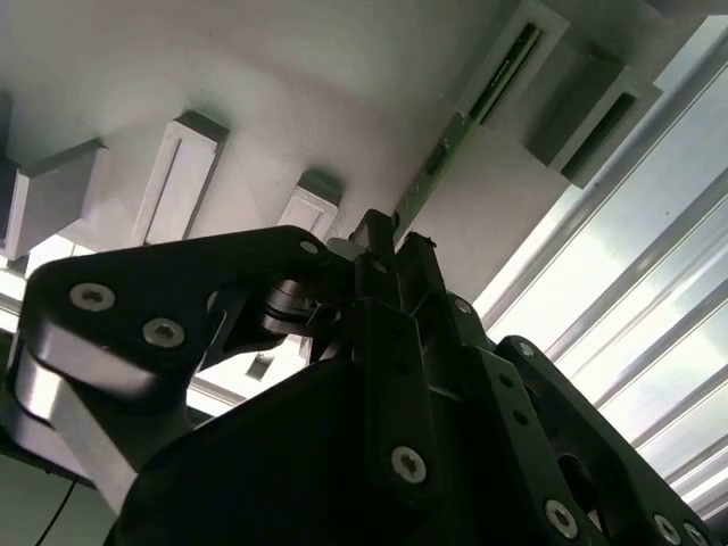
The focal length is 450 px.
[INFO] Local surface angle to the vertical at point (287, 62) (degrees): 90
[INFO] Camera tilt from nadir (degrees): 33
